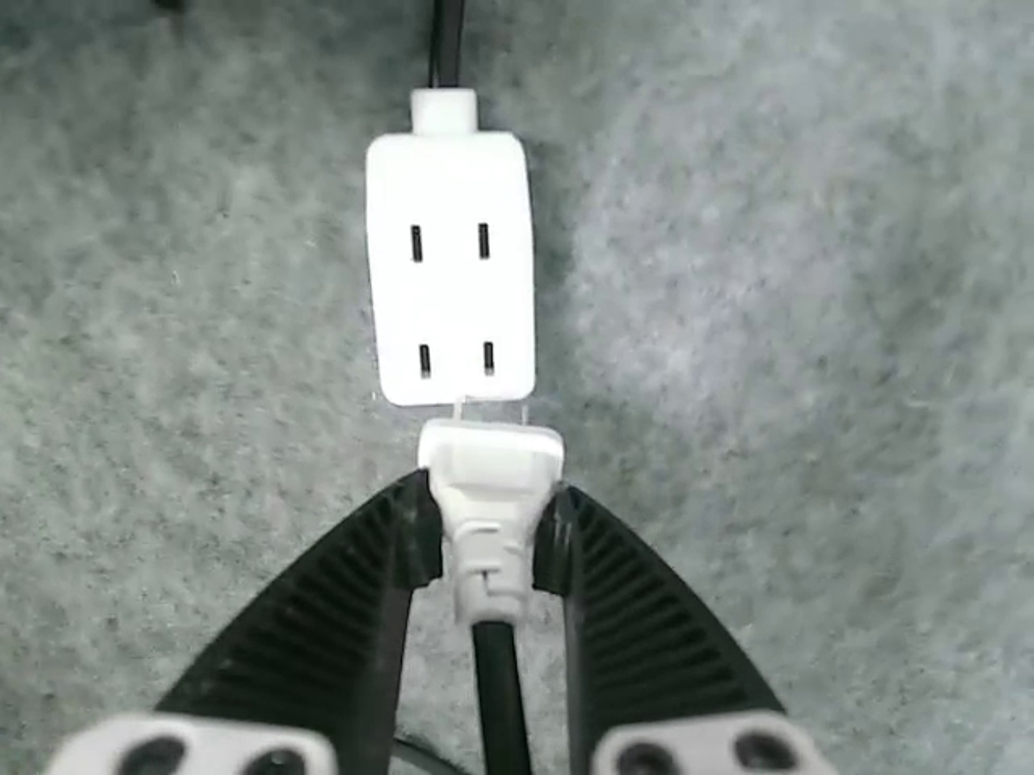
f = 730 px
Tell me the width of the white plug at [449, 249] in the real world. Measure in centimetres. 3 cm or so.
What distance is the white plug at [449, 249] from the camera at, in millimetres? 132 mm or so.
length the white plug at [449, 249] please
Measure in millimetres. Around 57 mm, longest side.
